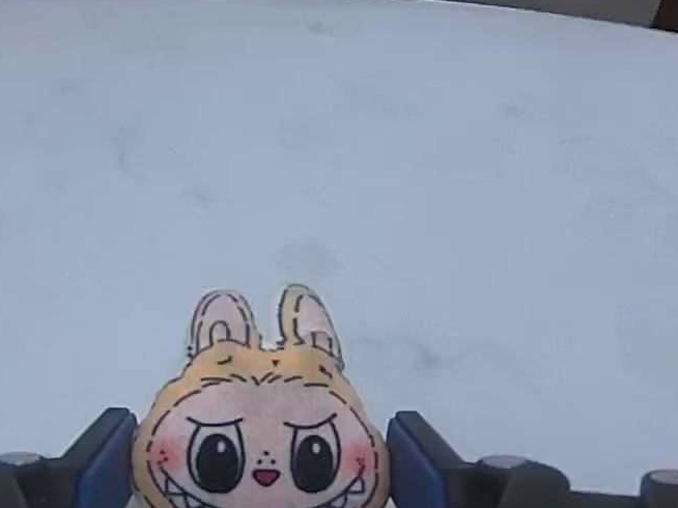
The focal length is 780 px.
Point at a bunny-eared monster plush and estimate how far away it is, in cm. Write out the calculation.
Position in the image: (258, 440)
Edge pixels: (145, 420), (362, 405)
Size in pixels = sqrt((362 - 145)^2 + (420 - 405)^2) = 218 px
True size: about 4.3 cm
Distance from the camera = focal length * true size / size in pixels = 780 * 4.3 / 218 = 15.4 cm
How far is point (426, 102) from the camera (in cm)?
32.6
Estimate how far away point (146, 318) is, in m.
0.235
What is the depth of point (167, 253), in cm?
25.3
